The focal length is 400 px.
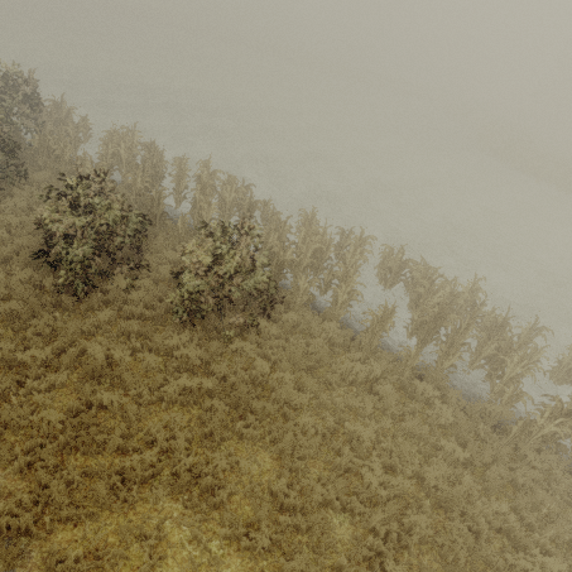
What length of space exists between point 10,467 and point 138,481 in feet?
7.23

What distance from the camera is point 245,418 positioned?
8478 millimetres

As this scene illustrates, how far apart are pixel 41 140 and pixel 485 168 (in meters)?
33.4

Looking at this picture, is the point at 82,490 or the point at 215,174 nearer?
the point at 82,490

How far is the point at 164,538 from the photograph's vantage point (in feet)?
20.5

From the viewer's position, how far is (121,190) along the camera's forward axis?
1477 centimetres

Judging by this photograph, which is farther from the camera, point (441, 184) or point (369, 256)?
point (441, 184)

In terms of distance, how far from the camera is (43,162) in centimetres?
1534

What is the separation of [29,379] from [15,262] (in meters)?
4.22

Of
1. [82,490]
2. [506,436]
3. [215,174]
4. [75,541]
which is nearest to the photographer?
[75,541]

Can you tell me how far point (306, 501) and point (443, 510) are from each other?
2838mm

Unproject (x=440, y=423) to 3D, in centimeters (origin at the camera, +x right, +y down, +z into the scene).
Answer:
(361, 329, 987)

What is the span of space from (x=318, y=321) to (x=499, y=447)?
5070 millimetres

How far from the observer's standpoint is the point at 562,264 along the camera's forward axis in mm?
21967

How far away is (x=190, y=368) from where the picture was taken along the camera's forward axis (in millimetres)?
9120

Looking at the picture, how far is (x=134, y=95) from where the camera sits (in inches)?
1144

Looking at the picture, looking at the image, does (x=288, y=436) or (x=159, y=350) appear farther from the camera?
(x=159, y=350)

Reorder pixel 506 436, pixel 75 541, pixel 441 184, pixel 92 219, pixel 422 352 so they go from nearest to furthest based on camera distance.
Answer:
pixel 75 541 → pixel 92 219 → pixel 506 436 → pixel 422 352 → pixel 441 184
